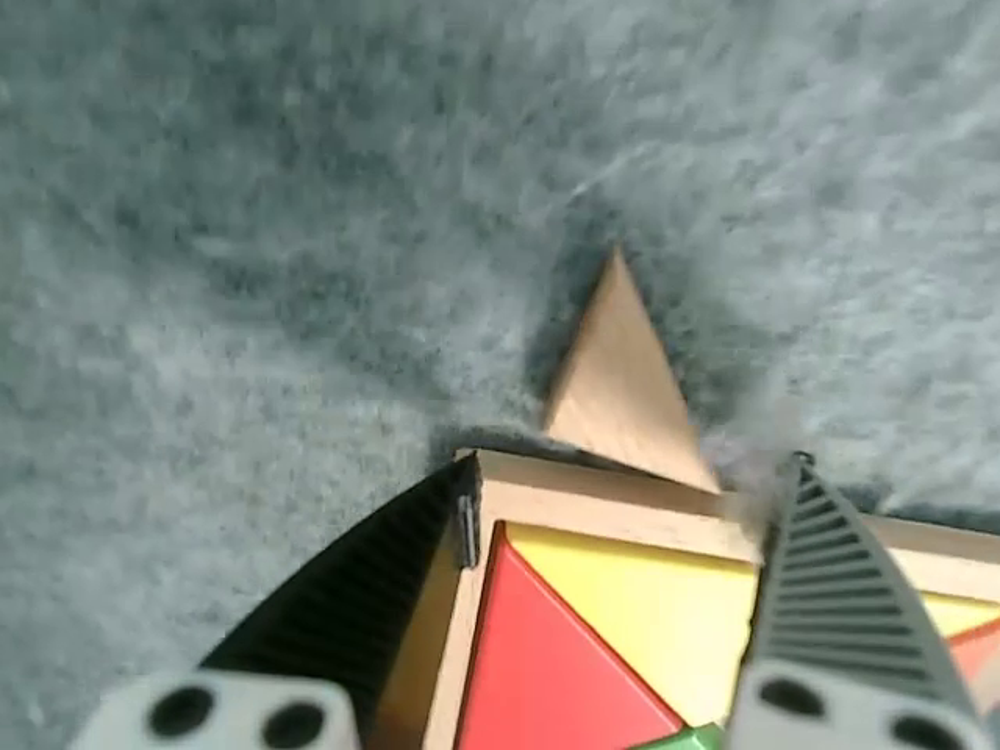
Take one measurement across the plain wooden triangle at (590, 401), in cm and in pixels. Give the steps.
True size ≈ 2.5 cm
Edges: (545, 421), (668, 369)
Apparent size = √((668 − 545)² + (421 − 369)²) = 134 px
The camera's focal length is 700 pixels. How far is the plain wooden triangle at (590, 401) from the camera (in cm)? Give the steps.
Depth = focal length × true size ÷ apparent size = 700 × 2.5 ÷ 134 = 13.1 cm
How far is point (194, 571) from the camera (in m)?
0.160
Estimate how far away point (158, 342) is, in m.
0.134
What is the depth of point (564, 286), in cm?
12.6
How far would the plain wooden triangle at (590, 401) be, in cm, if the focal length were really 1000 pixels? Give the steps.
Depth = focal length × true size ÷ apparent size = 1000 × 2.5 ÷ 134 = 18.7 cm
